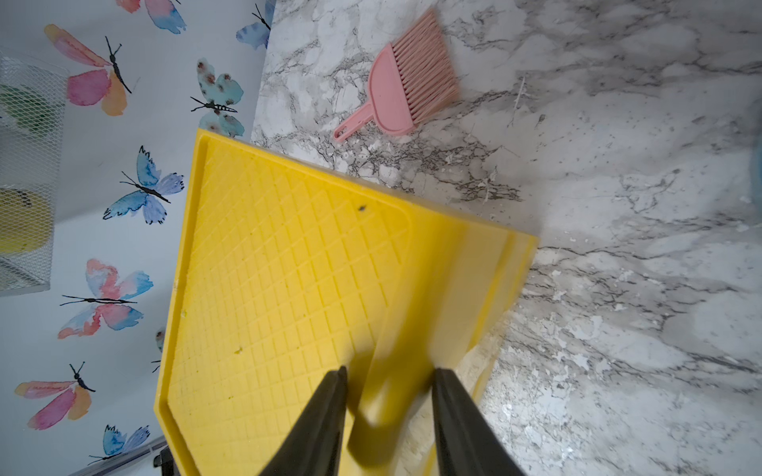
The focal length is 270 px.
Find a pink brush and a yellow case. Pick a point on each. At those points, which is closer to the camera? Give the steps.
Pink brush: pixel (411, 80), depth ~ 33.3 cm
Yellow case: pixel (329, 271), depth ~ 10.3 cm
Depths: 10.3 < 33.3
Closer: yellow case
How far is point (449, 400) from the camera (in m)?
0.076
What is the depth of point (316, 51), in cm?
45.3
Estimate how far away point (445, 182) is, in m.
0.313
